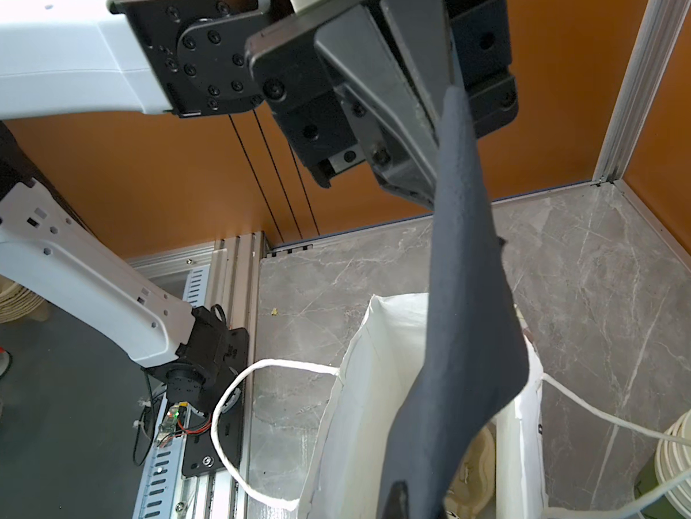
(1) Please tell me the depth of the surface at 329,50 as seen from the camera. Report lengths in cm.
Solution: 13.3 cm.
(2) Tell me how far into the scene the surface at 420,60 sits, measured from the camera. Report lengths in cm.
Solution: 12.0 cm.
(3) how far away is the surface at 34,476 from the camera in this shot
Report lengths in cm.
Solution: 57.0 cm.
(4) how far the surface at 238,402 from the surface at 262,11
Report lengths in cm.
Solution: 47.4 cm.
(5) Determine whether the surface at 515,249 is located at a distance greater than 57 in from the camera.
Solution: Nope.
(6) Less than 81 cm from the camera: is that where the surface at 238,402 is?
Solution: Yep.
